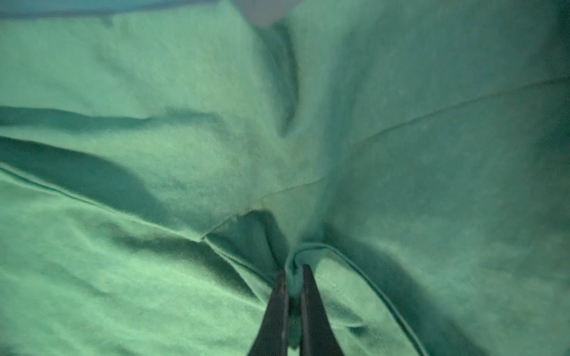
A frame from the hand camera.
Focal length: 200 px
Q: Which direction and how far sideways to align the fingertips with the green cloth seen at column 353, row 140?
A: About 0.038 m right.
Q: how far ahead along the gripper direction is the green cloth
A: Around 0.041 m forward.
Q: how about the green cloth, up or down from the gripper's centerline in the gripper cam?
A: It's up.
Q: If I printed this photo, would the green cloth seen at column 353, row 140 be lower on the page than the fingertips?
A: No.
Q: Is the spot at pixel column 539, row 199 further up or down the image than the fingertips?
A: In the image, the spot at pixel column 539, row 199 appears further up.
